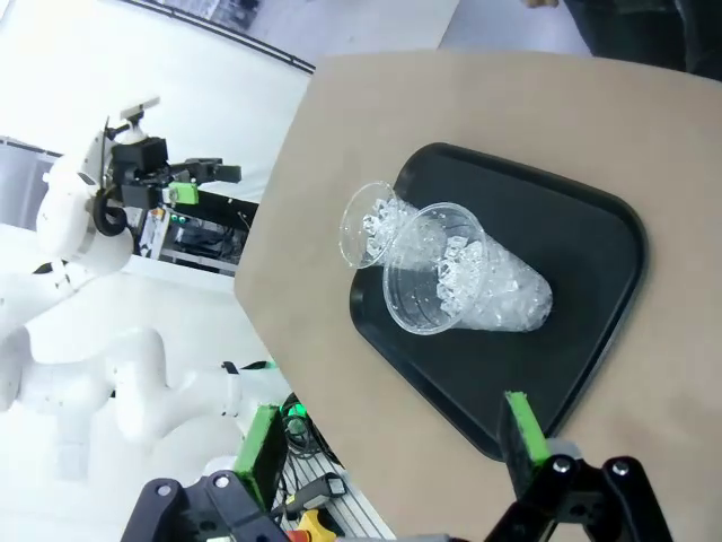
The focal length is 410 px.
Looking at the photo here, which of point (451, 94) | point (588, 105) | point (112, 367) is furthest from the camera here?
point (112, 367)

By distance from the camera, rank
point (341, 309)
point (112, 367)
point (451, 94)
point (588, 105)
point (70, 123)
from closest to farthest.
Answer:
point (588, 105) < point (451, 94) < point (341, 309) < point (112, 367) < point (70, 123)

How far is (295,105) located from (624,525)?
2511 mm

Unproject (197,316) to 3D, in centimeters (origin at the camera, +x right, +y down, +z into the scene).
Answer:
(-75.0, 15.2, 173.4)

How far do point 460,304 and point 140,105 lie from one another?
46.3cm

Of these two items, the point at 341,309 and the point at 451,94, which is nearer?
the point at 451,94

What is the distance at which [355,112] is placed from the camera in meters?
0.663

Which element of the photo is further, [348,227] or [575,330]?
[348,227]

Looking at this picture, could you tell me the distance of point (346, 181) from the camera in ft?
2.097

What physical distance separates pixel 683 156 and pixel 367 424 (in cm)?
47.1

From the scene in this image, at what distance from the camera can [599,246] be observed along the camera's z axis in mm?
316

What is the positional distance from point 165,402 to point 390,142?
60.4 centimetres

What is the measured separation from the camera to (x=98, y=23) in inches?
57.72

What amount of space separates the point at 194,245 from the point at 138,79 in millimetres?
1375

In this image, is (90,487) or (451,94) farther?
(90,487)

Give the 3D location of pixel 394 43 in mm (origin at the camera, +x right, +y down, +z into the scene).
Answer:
(212, -1565, 2299)

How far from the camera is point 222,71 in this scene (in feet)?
6.371

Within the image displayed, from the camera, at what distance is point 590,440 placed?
287 millimetres

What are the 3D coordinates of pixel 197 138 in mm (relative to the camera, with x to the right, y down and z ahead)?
(-913, -808, 2016)

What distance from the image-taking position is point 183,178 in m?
0.484

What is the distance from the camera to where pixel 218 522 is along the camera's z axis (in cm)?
8.9

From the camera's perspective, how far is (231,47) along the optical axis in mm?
1913

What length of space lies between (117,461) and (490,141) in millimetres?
2455
